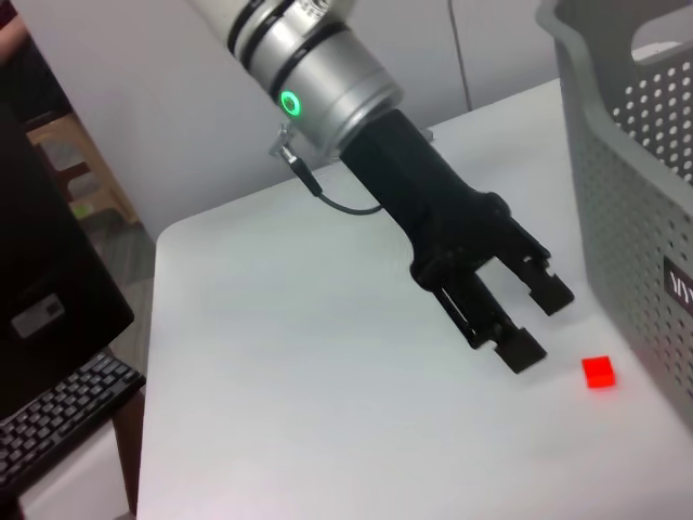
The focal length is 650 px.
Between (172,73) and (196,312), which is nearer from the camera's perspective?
(196,312)

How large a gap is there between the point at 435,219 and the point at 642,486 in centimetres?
17.1

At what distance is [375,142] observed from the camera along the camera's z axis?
362 mm

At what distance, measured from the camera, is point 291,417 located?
0.438 m

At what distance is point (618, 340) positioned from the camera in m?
0.408

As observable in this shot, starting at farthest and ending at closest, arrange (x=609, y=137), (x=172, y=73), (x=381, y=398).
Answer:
(x=172, y=73)
(x=381, y=398)
(x=609, y=137)

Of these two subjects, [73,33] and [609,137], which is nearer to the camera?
[609,137]

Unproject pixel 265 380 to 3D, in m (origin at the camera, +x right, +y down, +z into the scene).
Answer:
(-0.063, 0.085, 0.472)

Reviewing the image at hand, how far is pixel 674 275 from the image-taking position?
0.300 meters

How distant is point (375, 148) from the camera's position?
362 millimetres

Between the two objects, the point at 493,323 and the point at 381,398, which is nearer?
the point at 493,323

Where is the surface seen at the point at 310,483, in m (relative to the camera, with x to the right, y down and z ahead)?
(-0.026, 0.132, 0.394)

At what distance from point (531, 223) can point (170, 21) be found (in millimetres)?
383

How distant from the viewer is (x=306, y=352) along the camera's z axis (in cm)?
48.2

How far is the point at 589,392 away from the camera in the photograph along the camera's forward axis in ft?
1.266

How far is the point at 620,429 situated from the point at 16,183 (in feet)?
1.802

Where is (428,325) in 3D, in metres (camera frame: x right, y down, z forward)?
(0.054, 0.044, 0.466)

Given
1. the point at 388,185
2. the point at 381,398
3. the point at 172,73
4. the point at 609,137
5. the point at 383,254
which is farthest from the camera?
the point at 172,73

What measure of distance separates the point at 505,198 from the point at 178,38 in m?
0.345

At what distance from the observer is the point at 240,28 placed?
361mm

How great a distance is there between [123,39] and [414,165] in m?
0.399

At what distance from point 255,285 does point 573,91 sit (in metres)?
0.320

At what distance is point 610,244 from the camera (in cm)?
36.9
